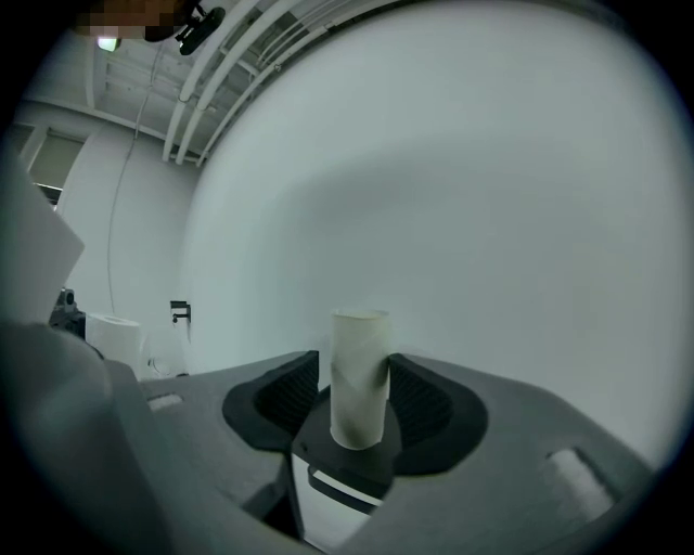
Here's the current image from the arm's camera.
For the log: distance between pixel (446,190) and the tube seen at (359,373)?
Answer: Around 0.176 metres.
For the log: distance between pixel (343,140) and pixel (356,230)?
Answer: Around 0.161 metres.
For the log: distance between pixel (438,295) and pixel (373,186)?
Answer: Around 0.138 metres.
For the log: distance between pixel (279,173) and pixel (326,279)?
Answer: Around 0.254 metres.
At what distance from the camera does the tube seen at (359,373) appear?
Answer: Around 0.095 metres.
